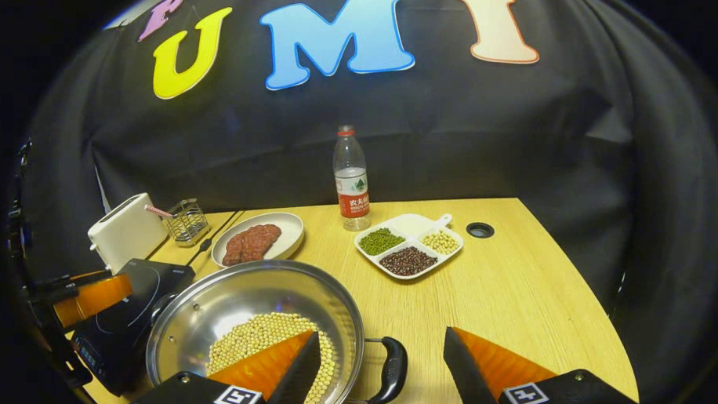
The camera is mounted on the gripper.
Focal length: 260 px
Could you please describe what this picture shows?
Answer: A wooden table in front of a black backdrop with colourful letters holds a metal pan of pale yellow beans, a dish of reddish-brown food, a plastic bottle, a divided tray of beans and some small kitchen items, with gripper jaws in the foreground.
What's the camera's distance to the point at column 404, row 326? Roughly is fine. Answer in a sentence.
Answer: The point at column 404, row 326 sits 267 mm from the camera.
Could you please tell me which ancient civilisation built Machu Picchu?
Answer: The Inca
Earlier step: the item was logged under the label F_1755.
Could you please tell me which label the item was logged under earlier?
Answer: F_1755
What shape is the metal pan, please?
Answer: Round
